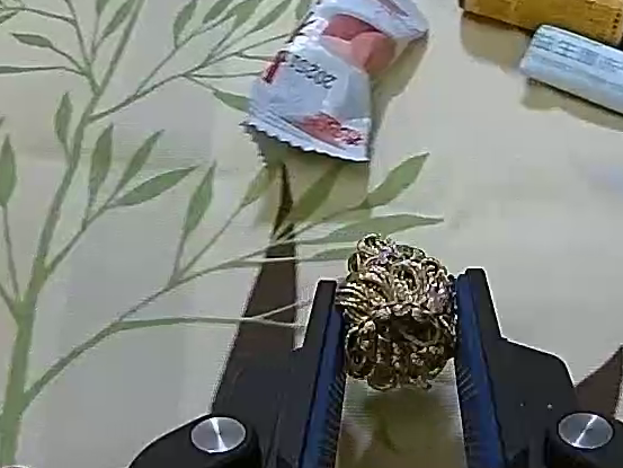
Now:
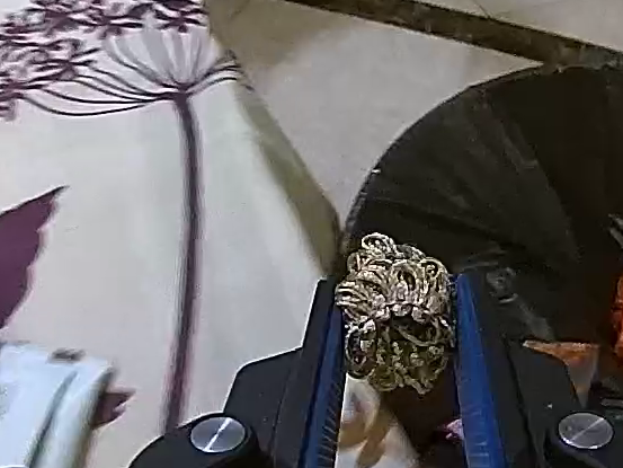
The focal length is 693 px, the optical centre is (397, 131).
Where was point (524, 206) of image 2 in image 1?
out of view
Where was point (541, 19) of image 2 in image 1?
out of view
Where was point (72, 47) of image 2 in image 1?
out of view
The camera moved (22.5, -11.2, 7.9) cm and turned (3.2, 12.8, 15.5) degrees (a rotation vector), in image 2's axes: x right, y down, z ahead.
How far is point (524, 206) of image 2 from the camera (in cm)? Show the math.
Same point in image 1: out of view, so can't triangulate
Depth ≈ 35.8 cm
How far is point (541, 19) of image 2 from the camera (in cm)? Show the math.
Same point in image 1: out of view, so can't triangulate
Depth ≈ 132.8 cm
